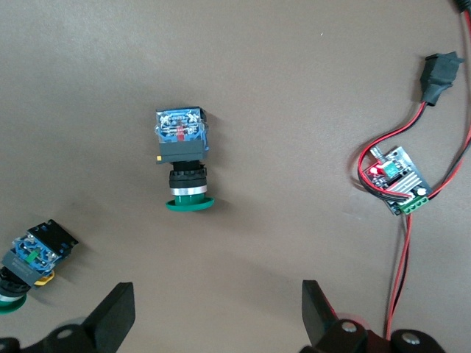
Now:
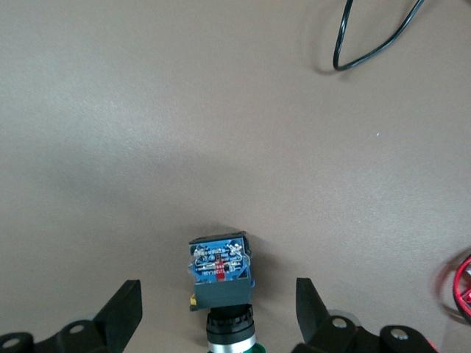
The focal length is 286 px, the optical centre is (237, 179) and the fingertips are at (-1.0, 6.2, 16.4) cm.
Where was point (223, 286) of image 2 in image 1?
[182, 145]
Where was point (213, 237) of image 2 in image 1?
[176, 108]
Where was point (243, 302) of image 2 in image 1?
[197, 159]
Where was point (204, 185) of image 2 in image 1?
[172, 69]
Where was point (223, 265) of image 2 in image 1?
[183, 129]
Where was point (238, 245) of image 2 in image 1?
[195, 114]
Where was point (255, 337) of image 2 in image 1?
[206, 188]
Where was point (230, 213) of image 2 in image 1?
[192, 93]
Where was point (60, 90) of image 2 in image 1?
out of view
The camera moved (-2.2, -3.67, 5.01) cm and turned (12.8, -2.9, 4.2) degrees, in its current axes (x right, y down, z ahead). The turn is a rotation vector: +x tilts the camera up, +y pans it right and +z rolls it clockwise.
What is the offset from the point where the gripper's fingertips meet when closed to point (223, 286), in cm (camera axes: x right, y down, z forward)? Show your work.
Same point in image 1: (182, 145)
Lens distortion: small
Corrected for the turn = (182, 145) rotated by (-12.8, 2.9, -4.2) degrees = (197, 213)
Disparity in y = 213 - 286 = -73 px
Pixels from centre = 213 - 179 = 34 px
Depth = (focal length · move down - pixels from centre · move ahead) / disparity = (286 · (-3.67) - 34 · 5.01) / (-73) = (-1049.62 - 170.34) / (-73) = -1219.96 / (-73) = 16.7 cm
Right of the camera = (x - centre x) · depth / focal length = (223 - 237) · 16.7 / 286 = -0.8 cm
Down from the camera = (y - centre y) · depth / focal length = (286 - 179) · 16.7 / 286 = 6.2 cm
From the fingertips = (right, down, depth) - fingertips = (-0.8, 6.2, 16.7) - (-1.0, 6.2, 16.4) = (0.2, 0.0, 0.3) cm
If I closed now, would that point be between the fingertips? yes
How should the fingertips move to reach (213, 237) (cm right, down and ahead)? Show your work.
Same point in image 1: (176, 108)
Lens distortion: small
Corrected for the turn = (176, 108) rotated by (-12.8, 2.9, -4.2) degrees = (190, 178)
Disparity in y = 178 - 237 = -59 px
Pixels from centre = 178 - 179 = -1 px
Depth = (focal length · move down - pixels from centre · move ahead) / disparity = (286 · (-3.67) - (-1) · 5.01) / (-59) = (-1049.62 - (-5.01)) / (-59) = -1044.61 / (-59) = 17.7 cm
Right of the camera = (x - centre x) · depth / focal length = (213 - 237) · 17.7 / 286 = -1.5 cm
Down from the camera = (y - centre y) · depth / focal length = (237 - 179) · 17.7 / 286 = 3.6 cm
From the fingertips = (right, down, depth) - fingertips = (-1.5, 3.6, 17.7) - (-1.0, 6.2, 16.4) = (-0.5, -2.6, 1.3) cm
If I closed now, would that point be between the fingertips? no
